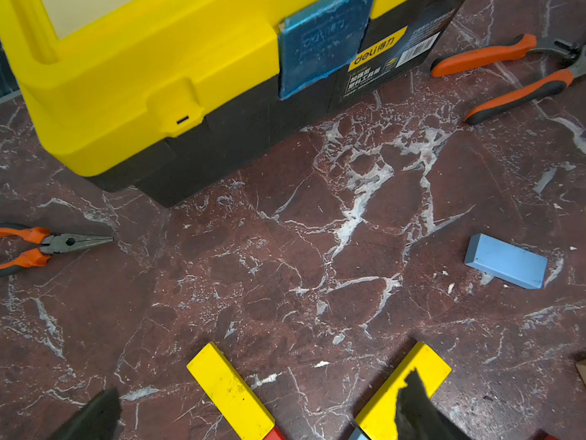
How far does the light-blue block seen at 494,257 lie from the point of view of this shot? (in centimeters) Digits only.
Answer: 26.4
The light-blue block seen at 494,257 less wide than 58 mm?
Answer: Yes
